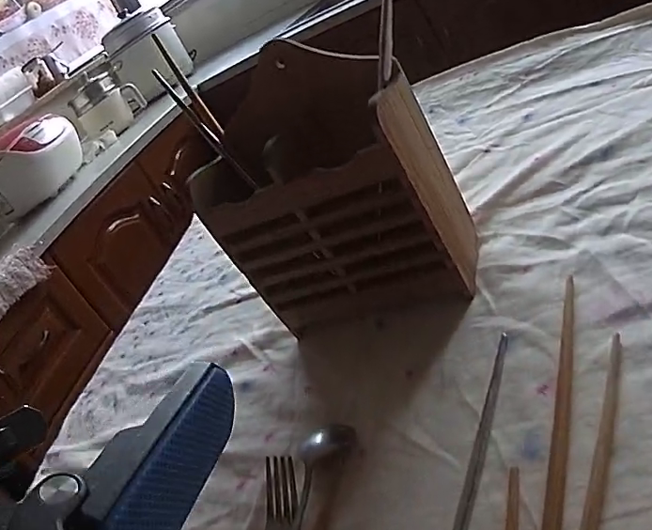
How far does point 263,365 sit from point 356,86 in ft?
0.681

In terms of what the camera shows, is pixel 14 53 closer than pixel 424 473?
No

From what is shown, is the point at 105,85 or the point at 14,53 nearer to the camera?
the point at 105,85

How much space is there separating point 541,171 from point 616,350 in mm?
196

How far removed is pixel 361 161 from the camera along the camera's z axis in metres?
0.314

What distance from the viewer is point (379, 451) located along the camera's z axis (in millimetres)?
300

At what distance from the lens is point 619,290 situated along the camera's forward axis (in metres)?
0.286

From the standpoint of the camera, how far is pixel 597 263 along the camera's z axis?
1.023 feet

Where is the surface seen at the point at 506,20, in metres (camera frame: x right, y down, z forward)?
(0.410, -0.575, 1.223)

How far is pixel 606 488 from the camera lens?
0.688ft

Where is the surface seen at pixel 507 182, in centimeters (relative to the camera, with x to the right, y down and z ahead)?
(13.9, -6.3, 42.5)

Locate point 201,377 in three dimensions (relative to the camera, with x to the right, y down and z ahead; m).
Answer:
(-0.026, 0.023, 0.116)

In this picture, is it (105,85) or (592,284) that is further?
(105,85)

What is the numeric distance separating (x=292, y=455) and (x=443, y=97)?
0.432 m

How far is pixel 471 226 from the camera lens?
387 mm

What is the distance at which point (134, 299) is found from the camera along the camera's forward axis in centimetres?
133.9

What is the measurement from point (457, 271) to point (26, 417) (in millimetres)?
257

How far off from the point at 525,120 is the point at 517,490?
35.9cm

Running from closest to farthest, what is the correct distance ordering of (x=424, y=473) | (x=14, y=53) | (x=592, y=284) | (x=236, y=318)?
1. (x=424, y=473)
2. (x=592, y=284)
3. (x=236, y=318)
4. (x=14, y=53)

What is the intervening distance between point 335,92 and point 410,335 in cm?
16.1

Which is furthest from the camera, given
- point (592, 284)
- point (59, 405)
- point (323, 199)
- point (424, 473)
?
point (59, 405)

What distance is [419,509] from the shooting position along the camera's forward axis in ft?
0.847

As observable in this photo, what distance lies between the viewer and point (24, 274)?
1.078m
